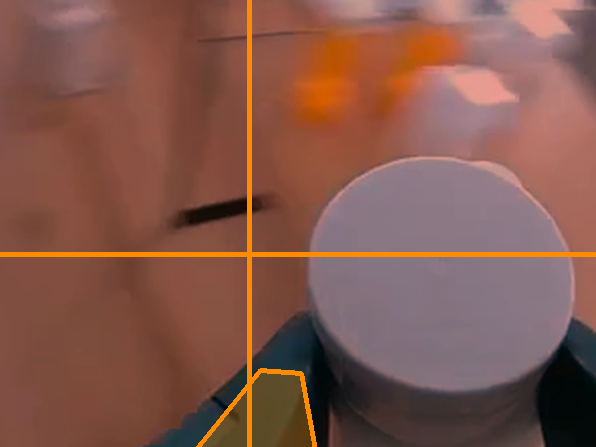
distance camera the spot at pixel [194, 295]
39.0 centimeters
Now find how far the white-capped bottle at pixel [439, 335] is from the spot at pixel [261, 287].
31.8 centimeters
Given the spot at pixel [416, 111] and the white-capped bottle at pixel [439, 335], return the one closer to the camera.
the white-capped bottle at pixel [439, 335]
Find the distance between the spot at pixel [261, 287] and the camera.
40.2 centimeters
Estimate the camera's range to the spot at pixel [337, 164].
27.3 centimeters
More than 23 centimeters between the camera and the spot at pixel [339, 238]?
nope
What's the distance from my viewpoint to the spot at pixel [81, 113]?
44.7 centimeters
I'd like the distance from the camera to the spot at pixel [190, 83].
48.2 centimeters
